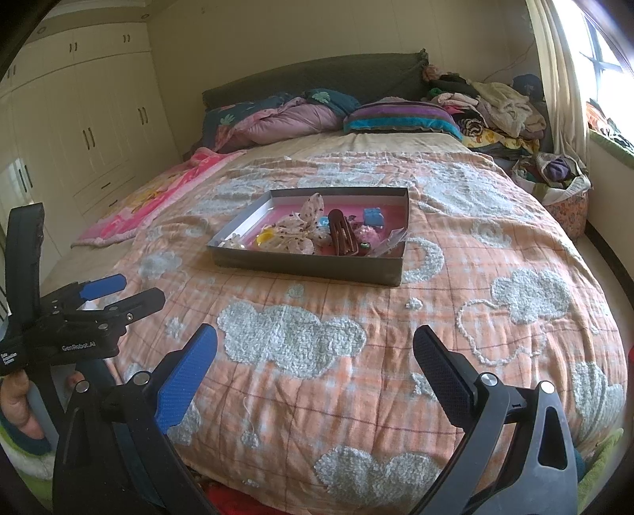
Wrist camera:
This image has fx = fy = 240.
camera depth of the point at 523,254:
10.8 in
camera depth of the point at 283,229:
14.4 in
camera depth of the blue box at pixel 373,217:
14.5 in
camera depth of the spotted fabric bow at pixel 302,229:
13.3 in
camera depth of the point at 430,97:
53.2 in
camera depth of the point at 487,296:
9.4 in
